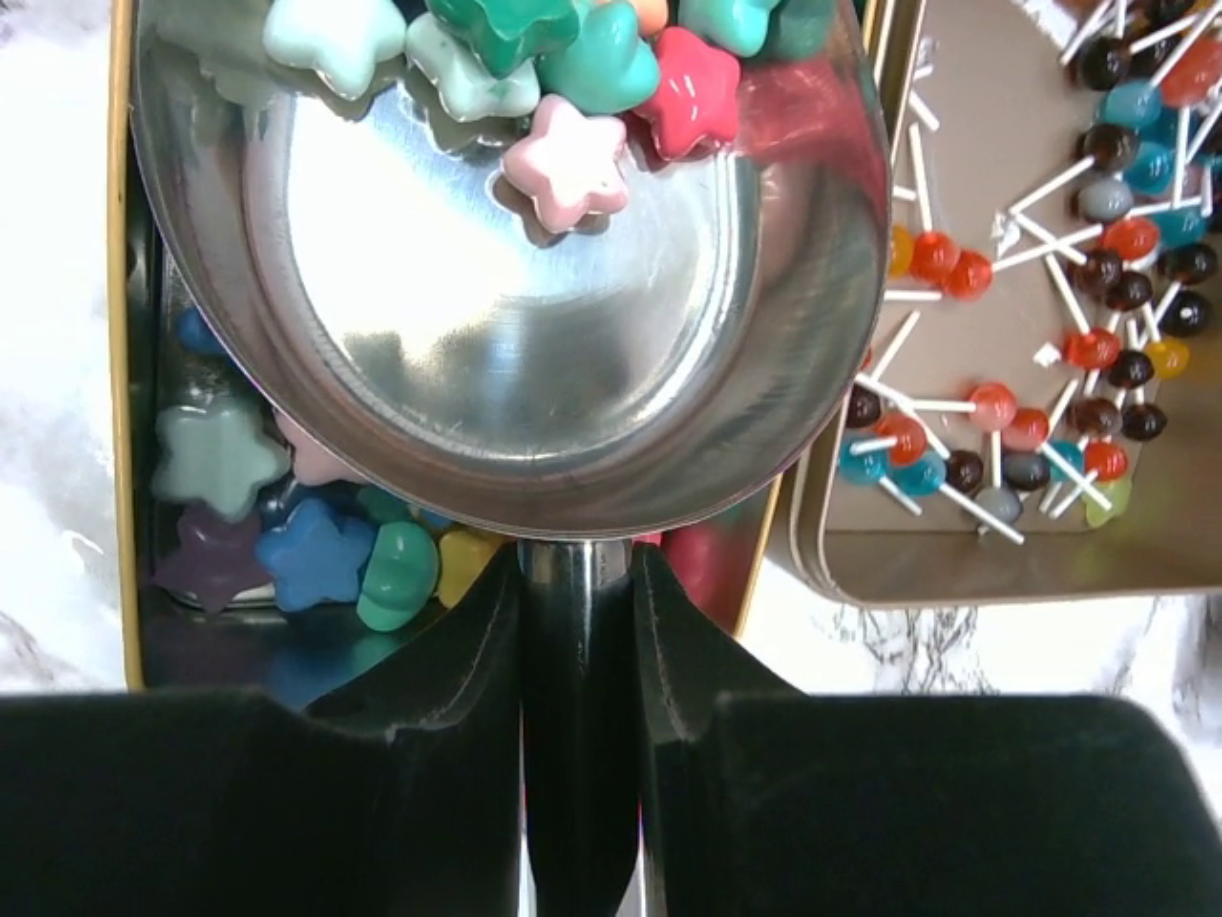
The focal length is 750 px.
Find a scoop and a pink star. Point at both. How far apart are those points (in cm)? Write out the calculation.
Scoop: pixel (579, 390), depth ~ 14.6 cm
Pink star: pixel (562, 167), depth ~ 13.4 cm
Offset across the image ~ 3.9 cm
Depth offset = 14.6 - 13.4 = 1.2 cm
Total distance = sqrt(offset across the image**2 + depth offset**2) = sqrt(3.9**2 + 1.2**2) = 4.1 cm
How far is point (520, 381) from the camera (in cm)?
14.2
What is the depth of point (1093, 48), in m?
0.217
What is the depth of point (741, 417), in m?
0.146
